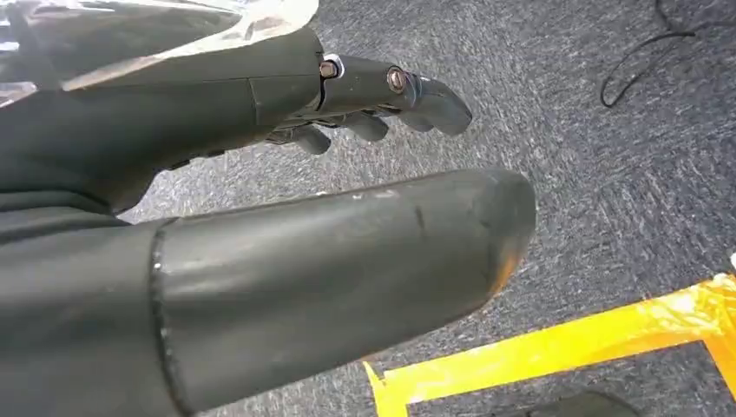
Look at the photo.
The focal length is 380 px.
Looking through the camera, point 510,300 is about 57 cm away.
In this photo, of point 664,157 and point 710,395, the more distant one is point 664,157.
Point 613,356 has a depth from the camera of 48 cm.
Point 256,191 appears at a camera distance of 98 cm.
